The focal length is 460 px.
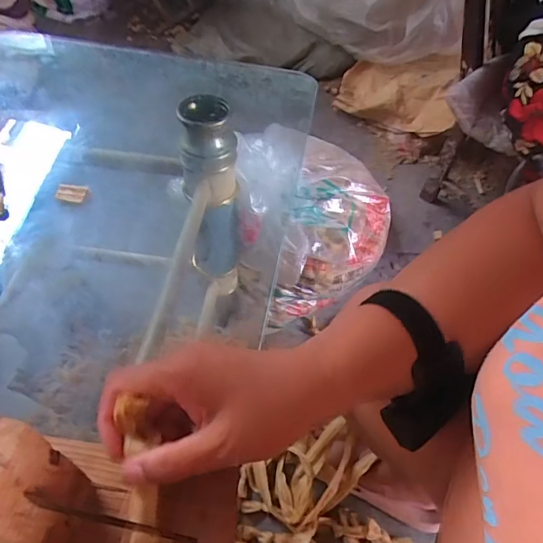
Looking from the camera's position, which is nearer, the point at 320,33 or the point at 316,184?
the point at 316,184

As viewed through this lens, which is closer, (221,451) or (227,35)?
(221,451)

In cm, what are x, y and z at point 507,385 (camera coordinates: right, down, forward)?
(12.7, 6.1, 24.6)

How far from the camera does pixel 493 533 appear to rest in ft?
0.756

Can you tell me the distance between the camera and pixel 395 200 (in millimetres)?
1173

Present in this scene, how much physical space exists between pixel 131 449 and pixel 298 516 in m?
0.501

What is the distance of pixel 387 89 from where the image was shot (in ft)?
4.443

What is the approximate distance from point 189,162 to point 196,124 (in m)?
0.059

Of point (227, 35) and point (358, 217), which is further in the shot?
point (227, 35)

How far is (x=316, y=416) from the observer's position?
259mm

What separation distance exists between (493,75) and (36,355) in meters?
1.006

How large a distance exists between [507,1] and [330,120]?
1.720 feet

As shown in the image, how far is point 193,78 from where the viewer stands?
61.2 cm

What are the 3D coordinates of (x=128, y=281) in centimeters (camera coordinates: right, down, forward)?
(-26.7, 1.8, 85.1)

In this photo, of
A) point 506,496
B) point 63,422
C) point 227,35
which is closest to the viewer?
point 506,496

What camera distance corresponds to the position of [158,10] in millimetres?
1536

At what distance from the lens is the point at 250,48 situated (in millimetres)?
1382

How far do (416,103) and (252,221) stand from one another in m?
0.857

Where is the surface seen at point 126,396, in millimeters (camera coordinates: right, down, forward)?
(-81, 70, 256)

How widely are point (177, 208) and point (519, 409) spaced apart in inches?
26.78

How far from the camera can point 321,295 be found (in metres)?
0.866

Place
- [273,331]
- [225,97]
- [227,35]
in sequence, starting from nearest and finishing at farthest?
1. [225,97]
2. [273,331]
3. [227,35]

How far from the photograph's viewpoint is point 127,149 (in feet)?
2.100
